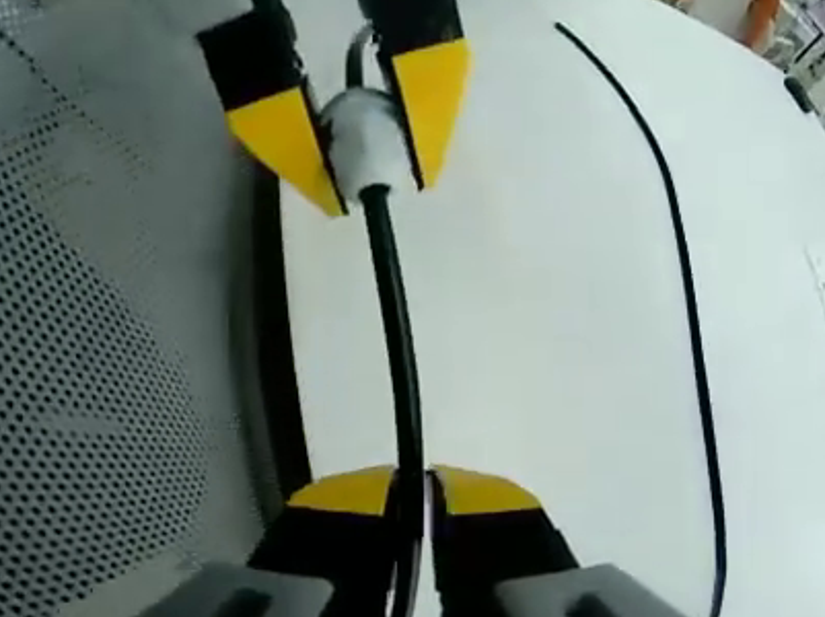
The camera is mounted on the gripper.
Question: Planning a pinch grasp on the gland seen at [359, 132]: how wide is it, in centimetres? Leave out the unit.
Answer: 2.1

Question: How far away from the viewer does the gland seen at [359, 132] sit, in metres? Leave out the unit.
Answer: 0.103

